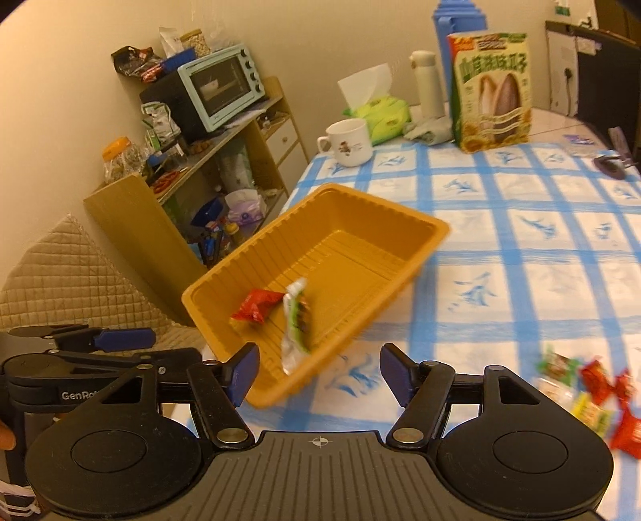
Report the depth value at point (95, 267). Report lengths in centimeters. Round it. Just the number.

69

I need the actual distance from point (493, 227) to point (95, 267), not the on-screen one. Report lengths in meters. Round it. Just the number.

0.95

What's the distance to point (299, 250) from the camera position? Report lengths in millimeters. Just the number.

430

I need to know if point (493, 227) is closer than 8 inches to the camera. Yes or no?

no

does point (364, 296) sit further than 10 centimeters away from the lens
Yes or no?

yes

